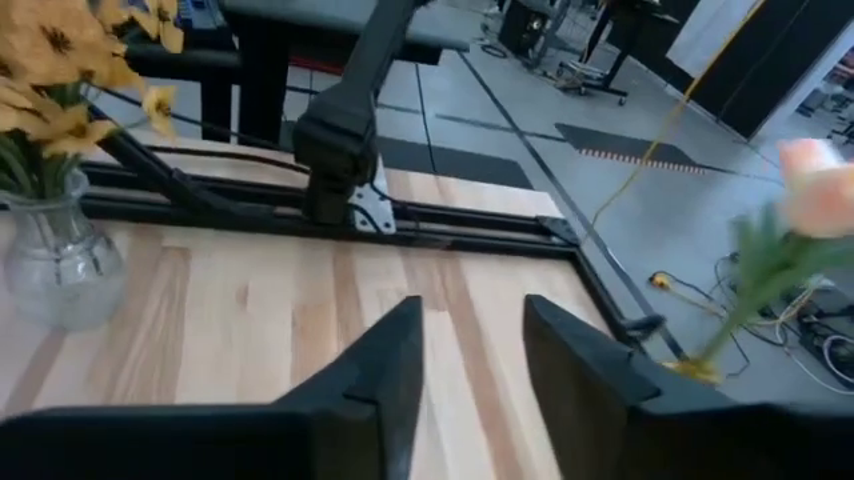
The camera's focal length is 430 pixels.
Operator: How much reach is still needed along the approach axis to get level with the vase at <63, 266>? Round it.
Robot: About 19 cm.
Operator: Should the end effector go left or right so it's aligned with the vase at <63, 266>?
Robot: Left.
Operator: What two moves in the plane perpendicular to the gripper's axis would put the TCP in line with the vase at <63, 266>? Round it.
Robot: Left 29 cm / down 7 cm.
